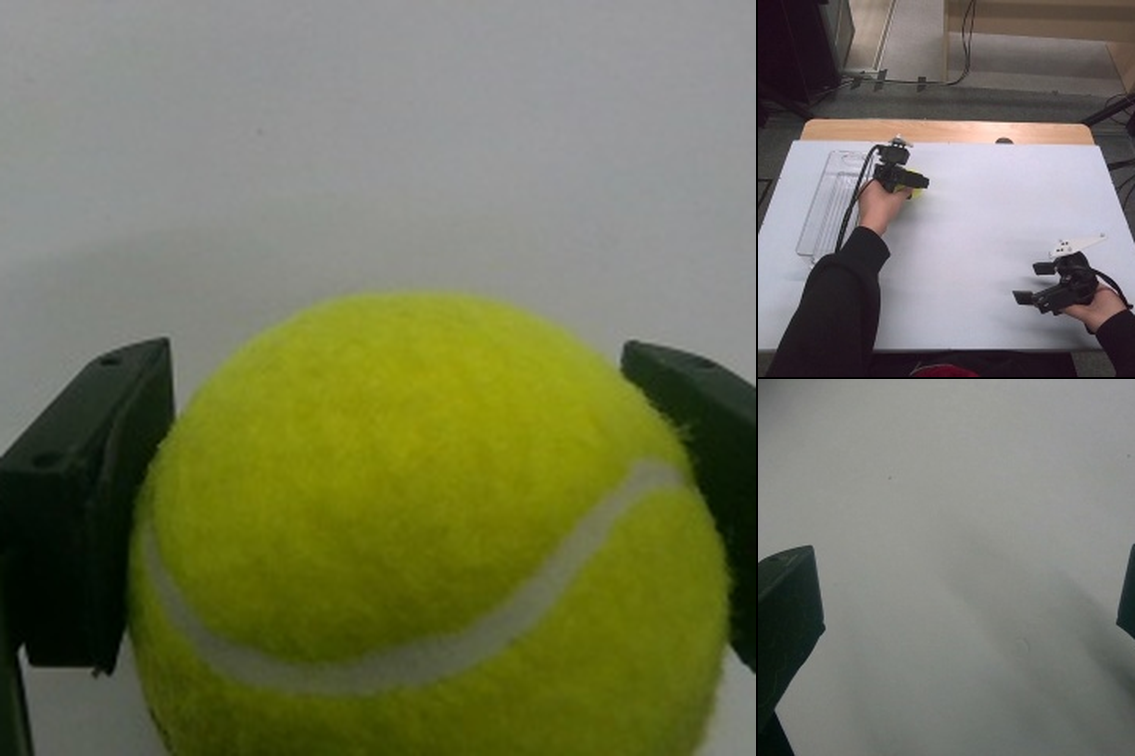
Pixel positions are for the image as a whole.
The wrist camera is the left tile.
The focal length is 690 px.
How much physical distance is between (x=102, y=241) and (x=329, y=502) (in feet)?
0.331

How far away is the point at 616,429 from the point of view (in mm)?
73

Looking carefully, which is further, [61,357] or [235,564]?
[61,357]

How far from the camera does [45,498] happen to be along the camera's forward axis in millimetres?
69

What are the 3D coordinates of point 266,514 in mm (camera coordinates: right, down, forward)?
(-11, 13, 65)

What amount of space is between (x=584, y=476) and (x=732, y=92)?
16.0 cm

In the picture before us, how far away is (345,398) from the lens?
0.068 metres

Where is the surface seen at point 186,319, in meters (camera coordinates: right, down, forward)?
(-0.040, -0.012, 0.139)

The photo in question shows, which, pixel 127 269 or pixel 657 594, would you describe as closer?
pixel 657 594

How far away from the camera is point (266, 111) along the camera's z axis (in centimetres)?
15.5

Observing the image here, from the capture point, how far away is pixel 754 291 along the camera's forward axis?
170 mm

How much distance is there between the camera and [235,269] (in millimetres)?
144

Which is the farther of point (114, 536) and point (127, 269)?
point (127, 269)

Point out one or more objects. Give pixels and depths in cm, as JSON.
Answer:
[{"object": "white table", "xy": [445, 142], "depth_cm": 16.3}, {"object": "tennis ball", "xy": [429, 536], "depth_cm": 6.3}]

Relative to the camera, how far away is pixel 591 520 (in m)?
0.066

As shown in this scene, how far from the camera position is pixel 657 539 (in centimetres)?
6.9

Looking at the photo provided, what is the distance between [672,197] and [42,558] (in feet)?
0.528

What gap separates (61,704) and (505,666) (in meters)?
0.085
